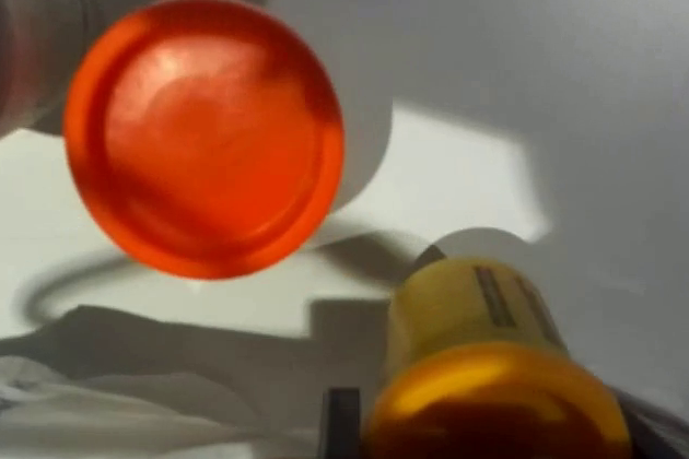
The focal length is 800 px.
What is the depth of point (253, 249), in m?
0.155
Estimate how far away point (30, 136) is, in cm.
19.7
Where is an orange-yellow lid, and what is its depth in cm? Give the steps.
Pixel: (203, 114)
Opposite edges: (155, 4), (254, 270)
Size in pixels = sqrt((254 - 155)^2 + (270 - 4)^2) = 284 px
Physical size: about 5.0 cm
Depth = focal length * physical size / size in pixels = 800 * 5.0 / 284 = 14.1 cm
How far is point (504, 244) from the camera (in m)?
0.212
